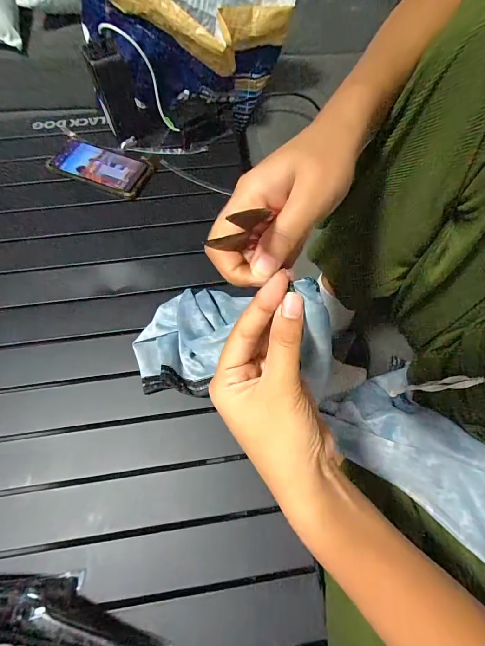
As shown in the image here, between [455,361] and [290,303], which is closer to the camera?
[290,303]

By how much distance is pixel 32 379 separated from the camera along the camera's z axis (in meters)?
0.413

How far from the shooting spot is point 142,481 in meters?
0.363

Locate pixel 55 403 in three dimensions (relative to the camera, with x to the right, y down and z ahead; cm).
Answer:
(-22.9, 9.8, 39.4)

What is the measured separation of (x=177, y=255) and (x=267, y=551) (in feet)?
1.282

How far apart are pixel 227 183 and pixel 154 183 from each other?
0.402ft

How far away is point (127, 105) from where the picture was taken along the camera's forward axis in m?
0.607

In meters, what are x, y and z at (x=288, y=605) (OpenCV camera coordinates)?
(0.046, 0.283, 0.323)

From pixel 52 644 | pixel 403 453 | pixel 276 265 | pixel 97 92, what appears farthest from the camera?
pixel 97 92

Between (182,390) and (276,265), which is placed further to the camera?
(182,390)

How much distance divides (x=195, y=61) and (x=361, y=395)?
61.6cm

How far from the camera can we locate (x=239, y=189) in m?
0.186

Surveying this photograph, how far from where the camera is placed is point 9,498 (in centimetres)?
35.4

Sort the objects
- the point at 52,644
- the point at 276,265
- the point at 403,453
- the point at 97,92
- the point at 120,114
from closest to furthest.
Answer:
1. the point at 276,265
2. the point at 52,644
3. the point at 403,453
4. the point at 97,92
5. the point at 120,114

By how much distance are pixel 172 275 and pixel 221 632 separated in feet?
1.340

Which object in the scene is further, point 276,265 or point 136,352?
point 136,352

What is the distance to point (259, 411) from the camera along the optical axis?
181 millimetres

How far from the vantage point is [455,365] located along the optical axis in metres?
0.374

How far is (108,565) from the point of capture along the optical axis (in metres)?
0.330

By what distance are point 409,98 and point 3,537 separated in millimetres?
543

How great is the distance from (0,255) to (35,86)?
65.3cm

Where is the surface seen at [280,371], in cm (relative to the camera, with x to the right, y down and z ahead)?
(2.1, 2.7, 17.9)

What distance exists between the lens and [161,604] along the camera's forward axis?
1.044 ft
